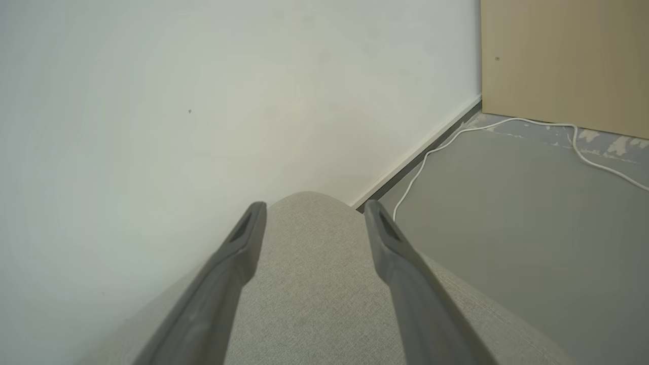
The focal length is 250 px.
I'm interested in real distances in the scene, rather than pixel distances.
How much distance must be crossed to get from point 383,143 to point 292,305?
57.2 centimetres

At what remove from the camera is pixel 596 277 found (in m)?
0.44

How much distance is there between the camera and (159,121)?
1.510 ft

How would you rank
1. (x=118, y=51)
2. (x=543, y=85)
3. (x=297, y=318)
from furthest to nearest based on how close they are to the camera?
(x=543, y=85)
(x=118, y=51)
(x=297, y=318)

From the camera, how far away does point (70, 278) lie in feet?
1.53

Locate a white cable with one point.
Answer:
(518, 119)

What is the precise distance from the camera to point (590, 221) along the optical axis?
50.9 centimetres

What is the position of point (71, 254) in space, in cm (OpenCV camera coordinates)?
(-47.5, 13.6, 45.5)

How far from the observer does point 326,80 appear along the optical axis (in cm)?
60.1

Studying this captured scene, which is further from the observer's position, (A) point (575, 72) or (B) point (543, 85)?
(B) point (543, 85)

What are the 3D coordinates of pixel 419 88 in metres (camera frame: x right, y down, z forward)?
(0.297, -0.289, 0.766)

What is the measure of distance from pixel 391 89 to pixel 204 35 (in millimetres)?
488

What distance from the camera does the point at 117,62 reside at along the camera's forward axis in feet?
1.32

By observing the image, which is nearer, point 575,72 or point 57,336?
point 57,336

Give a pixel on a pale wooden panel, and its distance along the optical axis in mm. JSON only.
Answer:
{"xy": [563, 61], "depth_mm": 645}

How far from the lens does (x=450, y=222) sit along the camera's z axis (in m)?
0.68

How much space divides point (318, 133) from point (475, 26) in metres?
0.66

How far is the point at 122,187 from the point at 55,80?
7.84 inches

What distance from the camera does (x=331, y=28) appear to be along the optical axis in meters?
0.56
